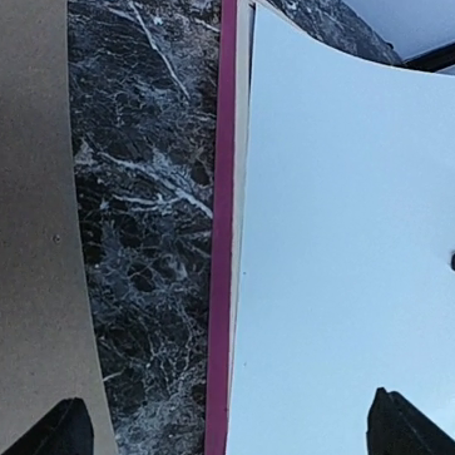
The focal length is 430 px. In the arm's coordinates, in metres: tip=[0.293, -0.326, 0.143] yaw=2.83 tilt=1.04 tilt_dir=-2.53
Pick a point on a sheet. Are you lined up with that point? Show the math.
Sheet: pixel (377, 166)
Spot straight below the gripper: (37, 375)
Error right in the picture ~ 0.272 m
Error up in the picture ~ 0.166 m
Picture right, in the arm's axes = (cos(yaw), sin(yaw)) = (cos(2.83), sin(2.83)) = (-0.952, 0.307)
Picture up, in the arm's axes = (-sin(yaw), cos(yaw)) = (-0.307, -0.952)
Move = error right * picture right + error up * picture up = 0.272 * (-0.952, 0.307) + 0.166 * (-0.307, -0.952) = (-0.310, -0.075) m
New position = tip + move = (0.293, -0.326) + (-0.310, -0.075) = (-0.017, -0.401) m
Length of the move = sqrt((-0.310)**2 + (-0.075)**2) = 0.319 m
Lined up (within 0.02 m)? 0.319 >= 0.02, so no
